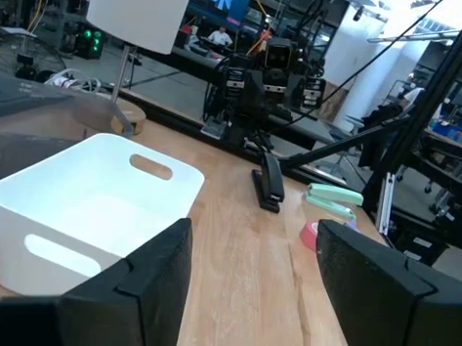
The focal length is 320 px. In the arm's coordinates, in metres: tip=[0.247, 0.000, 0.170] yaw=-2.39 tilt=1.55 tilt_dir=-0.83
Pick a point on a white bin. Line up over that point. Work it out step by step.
White bin: pixel (80, 207)
Where the gripper would land: below the picture
Gap right in the picture ~ -0.122 m
Gap up in the picture ~ 0.232 m
Picture right, in the arm's axes = (cos(yaw), sin(yaw)) = (cos(-2.39), sin(-2.39)) = (-0.731, -0.683)
Picture up, in the arm's axes = (-sin(yaw), cos(yaw)) = (0.683, -0.731)
Move = gap right * picture right + gap up * picture up = -0.122 * (-0.731, -0.683) + 0.232 * (0.683, -0.731) = (0.248, -0.086) m
Target = tip + move = (0.247, 0.000) + (0.248, -0.086) = (0.495, -0.086) m
Length of the move = sqrt(0.248**2 + (-0.086)**2) = 0.262 m
Lined up already (within 0.02 m)? 0.262 >= 0.02, so no
